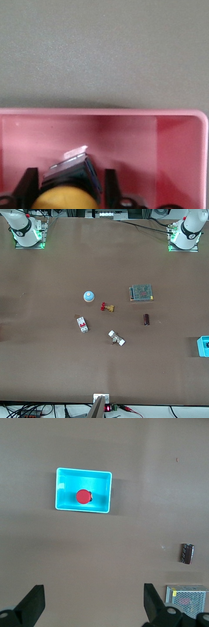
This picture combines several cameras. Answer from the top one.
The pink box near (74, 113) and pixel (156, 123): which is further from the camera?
Depth comparison of the pink box near (74, 113) and pixel (156, 123): the farther is pixel (156, 123).
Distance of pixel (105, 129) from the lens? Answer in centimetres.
From where the picture was taken, pixel (105, 129) is about 19.9 centimetres away.
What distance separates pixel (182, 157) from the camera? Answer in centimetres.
Pixel (182, 157) is at a depth of 16.3 centimetres.
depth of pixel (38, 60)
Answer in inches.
The z-distance from the camera to pixel (38, 60) is 7.7 inches.
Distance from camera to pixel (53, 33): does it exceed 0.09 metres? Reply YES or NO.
YES
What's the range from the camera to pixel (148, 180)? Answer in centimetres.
Along the camera's viewing axis, pixel (148, 180) is 20.5 centimetres out.
